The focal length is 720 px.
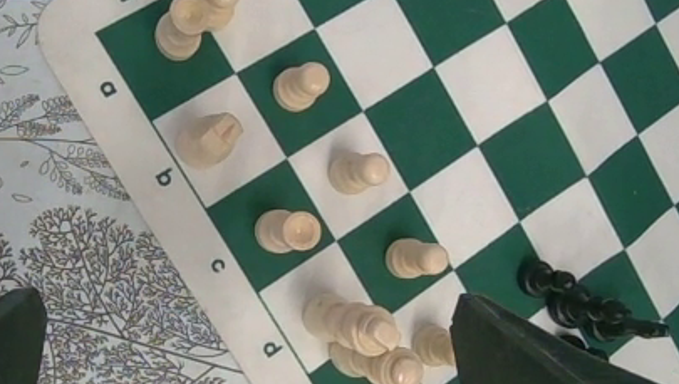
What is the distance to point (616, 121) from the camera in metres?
0.33

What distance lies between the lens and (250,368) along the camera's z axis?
0.26m

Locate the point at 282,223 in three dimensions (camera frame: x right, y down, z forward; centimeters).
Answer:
(-2.1, 1.1, 25.6)

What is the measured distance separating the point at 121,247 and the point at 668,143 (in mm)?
247

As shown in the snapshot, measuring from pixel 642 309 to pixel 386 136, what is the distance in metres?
0.14

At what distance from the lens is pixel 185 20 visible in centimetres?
23.6

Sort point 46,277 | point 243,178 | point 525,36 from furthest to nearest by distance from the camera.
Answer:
point 525,36 > point 243,178 > point 46,277

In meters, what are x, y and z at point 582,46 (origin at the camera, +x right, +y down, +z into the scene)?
(0.104, -0.063, 0.328)

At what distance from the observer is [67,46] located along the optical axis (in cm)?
24.7

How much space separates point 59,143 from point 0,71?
0.103 feet

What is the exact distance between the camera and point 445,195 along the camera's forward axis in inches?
11.74

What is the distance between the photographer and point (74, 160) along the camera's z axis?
9.66 inches

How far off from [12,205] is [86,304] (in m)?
0.04

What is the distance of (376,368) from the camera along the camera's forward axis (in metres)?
0.24

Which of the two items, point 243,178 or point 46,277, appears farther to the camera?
point 243,178

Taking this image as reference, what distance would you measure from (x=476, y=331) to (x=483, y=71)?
191mm

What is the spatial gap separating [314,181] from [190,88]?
0.192ft

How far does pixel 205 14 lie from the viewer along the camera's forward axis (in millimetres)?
239

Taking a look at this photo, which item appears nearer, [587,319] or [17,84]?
[17,84]

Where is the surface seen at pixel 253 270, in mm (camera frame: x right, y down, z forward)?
(-33, 29, 266)

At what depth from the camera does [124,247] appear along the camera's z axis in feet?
0.82

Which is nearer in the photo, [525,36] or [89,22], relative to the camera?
[89,22]

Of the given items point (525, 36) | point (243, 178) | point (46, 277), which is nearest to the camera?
point (46, 277)
